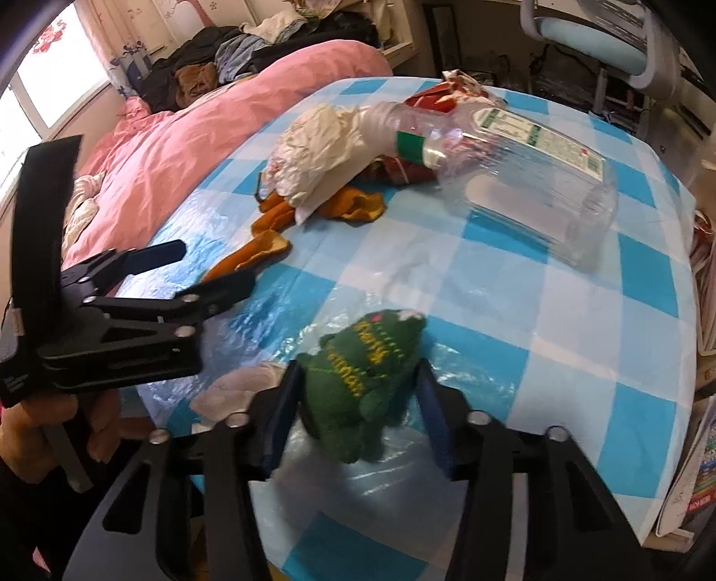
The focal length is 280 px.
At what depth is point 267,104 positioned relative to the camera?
0.33m

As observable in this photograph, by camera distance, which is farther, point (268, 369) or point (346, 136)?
point (346, 136)

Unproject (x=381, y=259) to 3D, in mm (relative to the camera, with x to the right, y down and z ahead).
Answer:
(14, -24, 159)

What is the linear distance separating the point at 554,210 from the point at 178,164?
413mm

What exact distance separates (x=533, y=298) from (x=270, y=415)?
0.436ft

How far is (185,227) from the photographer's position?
0.780 feet

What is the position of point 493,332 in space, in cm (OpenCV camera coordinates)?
(6.6, 1.5, 12.2)

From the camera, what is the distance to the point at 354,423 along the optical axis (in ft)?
0.32

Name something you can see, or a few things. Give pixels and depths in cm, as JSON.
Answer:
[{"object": "crumpled white tissue", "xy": [237, 385], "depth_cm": 12.6}]

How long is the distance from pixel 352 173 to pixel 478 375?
0.466 ft

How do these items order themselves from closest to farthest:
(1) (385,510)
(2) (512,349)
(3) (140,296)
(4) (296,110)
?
(1) (385,510), (2) (512,349), (3) (140,296), (4) (296,110)

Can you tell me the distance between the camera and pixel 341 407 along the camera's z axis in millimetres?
96

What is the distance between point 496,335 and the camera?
4.74 inches

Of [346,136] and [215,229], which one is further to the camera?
[215,229]

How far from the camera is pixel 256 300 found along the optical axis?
168 mm

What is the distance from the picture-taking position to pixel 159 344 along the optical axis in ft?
0.27

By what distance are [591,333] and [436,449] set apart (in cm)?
10.4

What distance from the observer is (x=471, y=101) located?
152 mm
